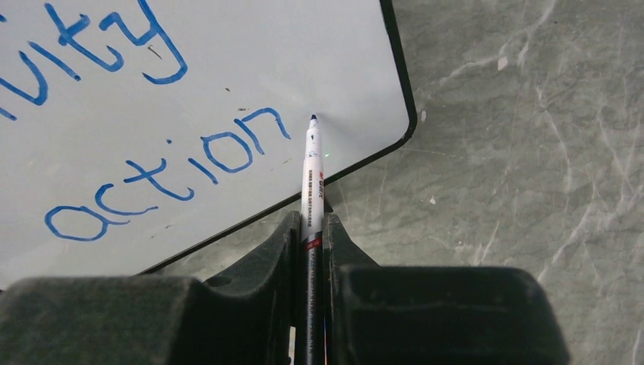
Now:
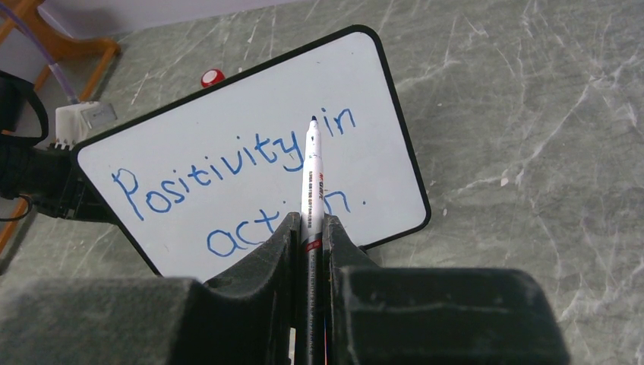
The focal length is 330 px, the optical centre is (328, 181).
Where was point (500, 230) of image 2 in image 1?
[498, 136]
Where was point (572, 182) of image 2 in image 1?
[590, 57]
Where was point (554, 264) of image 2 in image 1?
[564, 174]
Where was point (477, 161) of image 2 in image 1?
[464, 34]
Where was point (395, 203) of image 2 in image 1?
[364, 117]
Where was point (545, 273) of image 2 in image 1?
[553, 187]
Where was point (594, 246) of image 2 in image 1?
[611, 146]
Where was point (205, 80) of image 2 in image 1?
out of view
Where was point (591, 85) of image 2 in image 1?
out of view
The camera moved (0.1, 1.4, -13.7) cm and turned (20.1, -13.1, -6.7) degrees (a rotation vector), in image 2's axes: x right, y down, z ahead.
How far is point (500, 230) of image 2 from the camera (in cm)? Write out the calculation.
Same point in image 1: (498, 136)
Lens distortion: small
Corrected for the turn = (498, 136) rotated by (-20.1, 13.1, 6.7) degrees = (613, 285)
Shift in x = 613 - 500 = 113 px
Pixels from centre = 613 - 328 = 285 px
Depth = (focal length * move right - pixels from centre * move ahead) / shift = (330 * 0.1 - 285 * (-13.7)) / 113 = (33 - (-3904.5)) / 113 = 3937.5 / 113 = 34.8 cm
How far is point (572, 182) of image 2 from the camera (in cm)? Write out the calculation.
Same point in image 1: (590, 57)
Lens distortion: small
Corrected for the turn = (590, 57) rotated by (-20.1, 13.1, 6.7) degrees = (729, 205)
Shift in x = 729 - 572 = 157 px
Pixels from centre = 729 - 328 = 401 px
Depth = (focal length * move right - pixels from centre * move ahead) / shift = (330 * 0.1 - 401 * (-13.7)) / 157 = (33 - (-5493.7)) / 157 = 5526.7 / 157 = 35.2 cm
